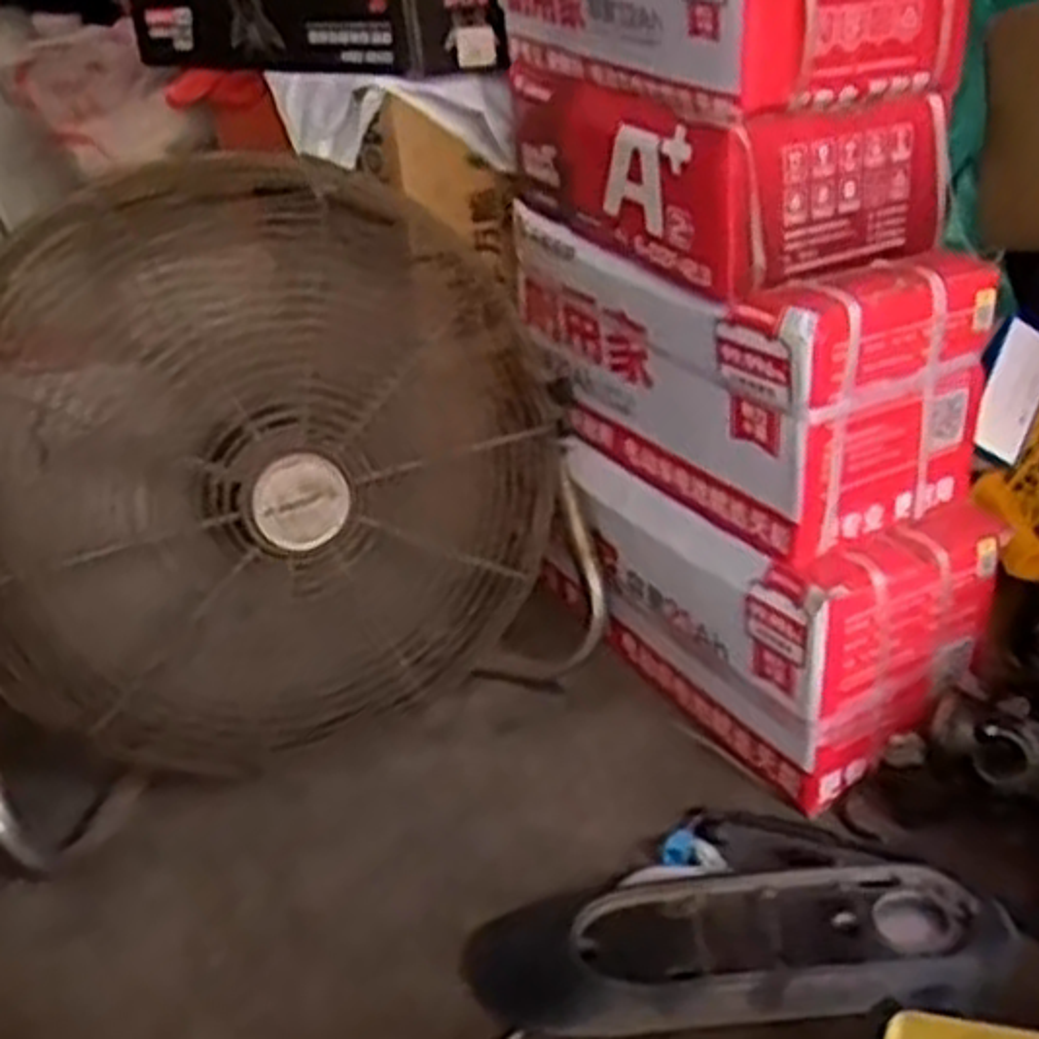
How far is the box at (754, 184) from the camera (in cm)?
102.3
